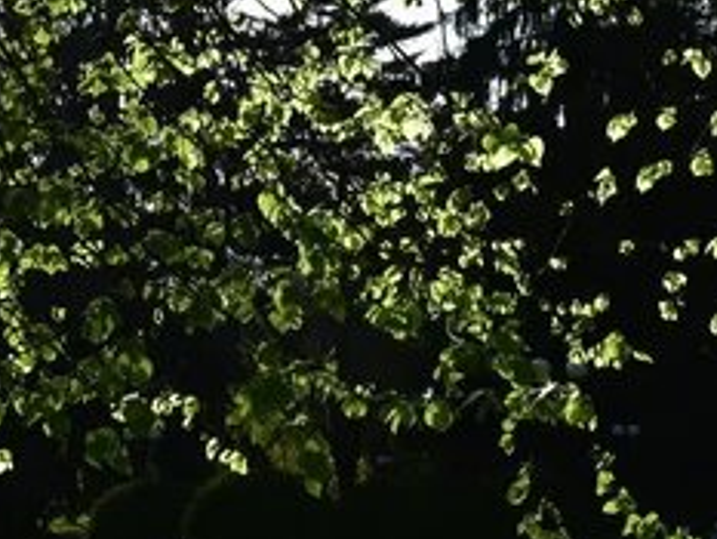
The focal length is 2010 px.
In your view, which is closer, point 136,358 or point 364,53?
point 136,358

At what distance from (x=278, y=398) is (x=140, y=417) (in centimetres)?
37

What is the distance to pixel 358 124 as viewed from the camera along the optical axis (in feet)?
18.2

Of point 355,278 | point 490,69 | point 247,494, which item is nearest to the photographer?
point 355,278

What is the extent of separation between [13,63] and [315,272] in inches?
54.3

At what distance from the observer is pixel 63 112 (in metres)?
7.73

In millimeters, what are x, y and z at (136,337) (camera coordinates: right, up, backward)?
(-458, -140, -4164)

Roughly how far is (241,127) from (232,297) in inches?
40.9

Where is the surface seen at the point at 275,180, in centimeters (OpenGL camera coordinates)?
(-22, 24, -542)

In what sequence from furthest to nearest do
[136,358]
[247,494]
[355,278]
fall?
[247,494], [355,278], [136,358]

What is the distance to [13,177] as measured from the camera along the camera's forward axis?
542 cm

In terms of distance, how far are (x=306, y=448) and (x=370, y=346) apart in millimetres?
28859

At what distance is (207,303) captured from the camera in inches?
170

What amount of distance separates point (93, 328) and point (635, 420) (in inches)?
919

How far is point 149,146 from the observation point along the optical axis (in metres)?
5.23

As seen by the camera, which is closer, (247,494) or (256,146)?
(256,146)

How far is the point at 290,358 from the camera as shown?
4.31m

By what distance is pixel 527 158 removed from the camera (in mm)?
5226

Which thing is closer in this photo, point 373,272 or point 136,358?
point 136,358

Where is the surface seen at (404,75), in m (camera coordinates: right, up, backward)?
(0.13, 0.54, -5.55)

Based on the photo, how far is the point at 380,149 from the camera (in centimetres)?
566

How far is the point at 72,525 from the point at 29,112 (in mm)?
37125

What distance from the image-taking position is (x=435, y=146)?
220 inches
